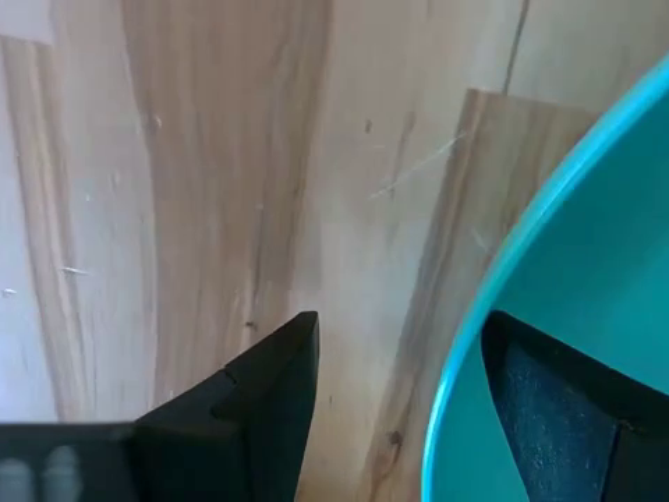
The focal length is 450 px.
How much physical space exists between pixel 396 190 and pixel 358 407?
0.075 meters

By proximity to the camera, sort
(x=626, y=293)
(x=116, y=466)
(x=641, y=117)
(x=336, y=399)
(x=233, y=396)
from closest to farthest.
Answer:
(x=116, y=466), (x=233, y=396), (x=641, y=117), (x=626, y=293), (x=336, y=399)

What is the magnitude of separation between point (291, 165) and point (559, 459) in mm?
84

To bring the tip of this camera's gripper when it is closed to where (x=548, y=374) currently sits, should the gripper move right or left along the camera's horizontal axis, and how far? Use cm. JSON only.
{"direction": "right", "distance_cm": 1.8}

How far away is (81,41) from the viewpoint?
4.03 inches

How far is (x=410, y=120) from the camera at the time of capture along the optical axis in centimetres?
10.7

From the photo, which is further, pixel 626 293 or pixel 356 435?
pixel 356 435

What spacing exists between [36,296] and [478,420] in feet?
0.428

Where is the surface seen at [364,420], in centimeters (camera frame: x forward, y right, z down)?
(15.0, 1.0, 5.7)

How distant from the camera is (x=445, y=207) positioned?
116 mm

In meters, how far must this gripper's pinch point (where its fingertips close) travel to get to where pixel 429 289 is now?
0.023

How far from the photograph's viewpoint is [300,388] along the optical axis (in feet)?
0.278

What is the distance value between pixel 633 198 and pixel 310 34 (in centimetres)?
8.6

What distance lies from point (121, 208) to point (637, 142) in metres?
0.127

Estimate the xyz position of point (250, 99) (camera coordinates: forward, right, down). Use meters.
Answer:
(0.106, -0.019, -0.035)

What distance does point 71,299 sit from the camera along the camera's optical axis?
0.132 meters

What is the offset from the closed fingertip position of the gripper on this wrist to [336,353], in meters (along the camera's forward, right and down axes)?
(0.029, -0.017, 0.011)

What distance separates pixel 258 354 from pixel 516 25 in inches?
3.47

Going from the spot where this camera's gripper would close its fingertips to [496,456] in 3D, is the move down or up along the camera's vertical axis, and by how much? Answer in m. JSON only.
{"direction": "down", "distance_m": 0.043}

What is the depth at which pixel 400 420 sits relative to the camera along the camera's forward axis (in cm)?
15.0

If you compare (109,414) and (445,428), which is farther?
(109,414)

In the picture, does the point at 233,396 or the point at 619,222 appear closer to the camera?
the point at 233,396

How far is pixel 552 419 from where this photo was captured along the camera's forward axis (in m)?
0.072

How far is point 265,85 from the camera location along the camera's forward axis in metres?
0.105

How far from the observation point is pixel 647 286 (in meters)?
0.116

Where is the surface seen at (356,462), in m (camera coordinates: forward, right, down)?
(0.159, 0.008, 0.075)

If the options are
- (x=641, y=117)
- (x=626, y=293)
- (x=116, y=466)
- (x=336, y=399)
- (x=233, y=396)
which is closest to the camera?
(x=116, y=466)
